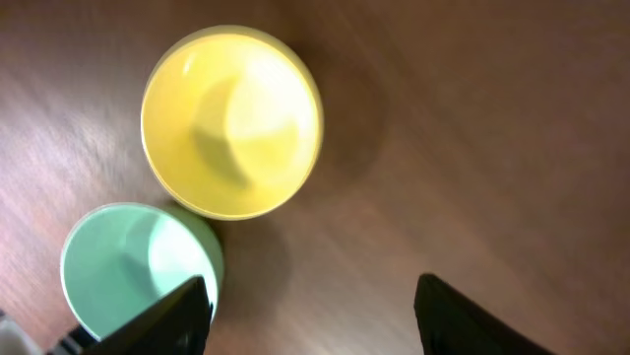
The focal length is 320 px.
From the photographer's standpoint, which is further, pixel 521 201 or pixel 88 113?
pixel 88 113

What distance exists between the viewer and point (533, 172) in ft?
0.797

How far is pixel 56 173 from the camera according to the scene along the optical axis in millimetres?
281

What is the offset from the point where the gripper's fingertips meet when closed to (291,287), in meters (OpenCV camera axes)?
(-0.020, 0.060, 0.181)

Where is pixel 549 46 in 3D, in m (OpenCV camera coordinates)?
(0.170, -0.095, 0.229)

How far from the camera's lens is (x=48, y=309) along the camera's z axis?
0.303 m

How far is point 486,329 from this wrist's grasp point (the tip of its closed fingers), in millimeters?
48

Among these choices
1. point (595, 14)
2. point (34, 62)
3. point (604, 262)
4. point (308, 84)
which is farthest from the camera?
point (34, 62)

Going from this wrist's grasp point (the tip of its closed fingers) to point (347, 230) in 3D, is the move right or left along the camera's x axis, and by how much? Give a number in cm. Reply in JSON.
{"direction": "right", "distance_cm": 2.8}

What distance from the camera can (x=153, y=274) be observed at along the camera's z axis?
28.4 centimetres

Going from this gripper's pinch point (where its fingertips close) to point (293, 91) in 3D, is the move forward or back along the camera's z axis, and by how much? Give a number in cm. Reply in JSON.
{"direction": "forward", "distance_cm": 13.0}

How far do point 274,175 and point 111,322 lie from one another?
0.182m

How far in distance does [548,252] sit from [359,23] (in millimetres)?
232

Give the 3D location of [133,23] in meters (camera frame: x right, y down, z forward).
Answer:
(-0.147, -0.125, 0.255)

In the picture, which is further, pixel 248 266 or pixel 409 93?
pixel 248 266

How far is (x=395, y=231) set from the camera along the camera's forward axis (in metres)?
0.260

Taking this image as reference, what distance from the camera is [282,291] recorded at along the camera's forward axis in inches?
10.92

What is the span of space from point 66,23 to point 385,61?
26.2cm

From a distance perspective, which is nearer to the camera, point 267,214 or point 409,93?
point 409,93

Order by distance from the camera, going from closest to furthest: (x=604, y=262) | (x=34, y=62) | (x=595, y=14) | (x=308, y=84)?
(x=308, y=84), (x=595, y=14), (x=604, y=262), (x=34, y=62)

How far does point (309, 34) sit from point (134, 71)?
0.484 feet

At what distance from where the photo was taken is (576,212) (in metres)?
0.244

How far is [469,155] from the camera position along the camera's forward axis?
9.68 inches

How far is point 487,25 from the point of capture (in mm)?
231

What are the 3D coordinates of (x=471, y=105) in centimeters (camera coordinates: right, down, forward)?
(11.7, -5.5, 24.0)

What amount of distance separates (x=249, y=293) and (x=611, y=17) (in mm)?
346

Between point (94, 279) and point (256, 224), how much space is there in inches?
5.55
